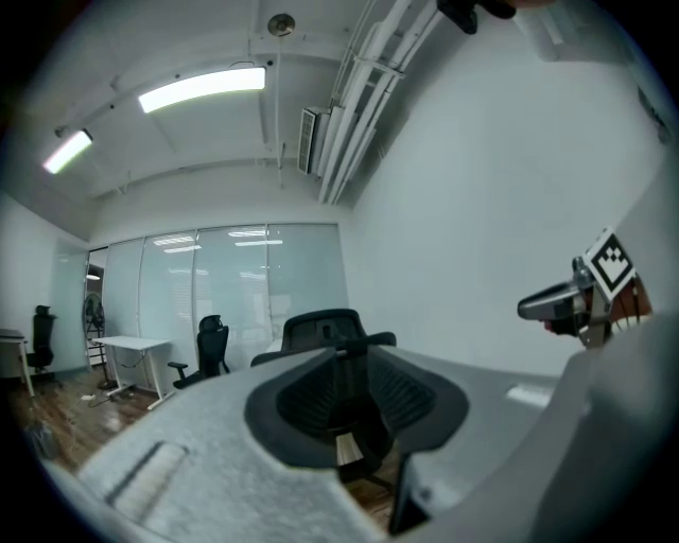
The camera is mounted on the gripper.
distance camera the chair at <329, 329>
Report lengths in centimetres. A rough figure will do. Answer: 49 centimetres
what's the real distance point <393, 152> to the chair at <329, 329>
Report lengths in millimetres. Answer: 1703 millimetres
